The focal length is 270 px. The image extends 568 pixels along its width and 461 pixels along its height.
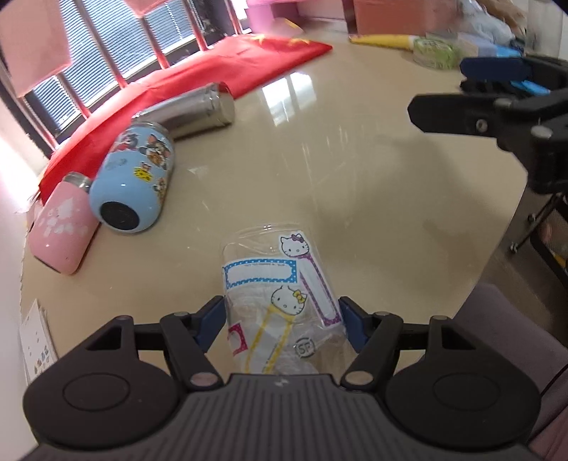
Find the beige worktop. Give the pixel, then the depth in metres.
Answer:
(373, 170), 0.240 metres

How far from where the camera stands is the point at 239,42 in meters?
0.573

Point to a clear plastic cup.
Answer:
[280,301]

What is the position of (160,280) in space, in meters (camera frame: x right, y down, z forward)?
(-0.113, 0.040, 0.227)

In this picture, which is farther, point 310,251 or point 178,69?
point 178,69

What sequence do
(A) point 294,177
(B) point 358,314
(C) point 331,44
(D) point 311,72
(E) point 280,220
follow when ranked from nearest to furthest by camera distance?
(B) point 358,314 → (E) point 280,220 → (A) point 294,177 → (D) point 311,72 → (C) point 331,44

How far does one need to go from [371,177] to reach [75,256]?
34.3 centimetres

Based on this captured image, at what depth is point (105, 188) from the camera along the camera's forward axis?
20.7 centimetres

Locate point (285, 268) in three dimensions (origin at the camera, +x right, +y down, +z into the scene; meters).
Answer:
(0.002, 0.015, 0.129)

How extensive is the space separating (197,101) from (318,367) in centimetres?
32.4

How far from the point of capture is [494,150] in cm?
22.0

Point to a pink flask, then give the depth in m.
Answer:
(60, 231), 0.224 m

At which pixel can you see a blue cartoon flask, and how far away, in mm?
(135, 184), 217 mm

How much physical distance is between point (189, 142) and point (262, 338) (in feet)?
1.027

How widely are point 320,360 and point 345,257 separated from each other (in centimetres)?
10.0

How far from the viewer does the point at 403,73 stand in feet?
1.105

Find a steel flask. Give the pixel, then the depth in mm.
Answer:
(192,108), 302 mm

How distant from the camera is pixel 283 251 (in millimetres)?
134

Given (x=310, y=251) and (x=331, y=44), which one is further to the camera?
(x=331, y=44)

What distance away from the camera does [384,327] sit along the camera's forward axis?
8.9cm

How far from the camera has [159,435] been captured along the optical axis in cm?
3.7

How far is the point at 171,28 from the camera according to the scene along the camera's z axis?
57.0 centimetres
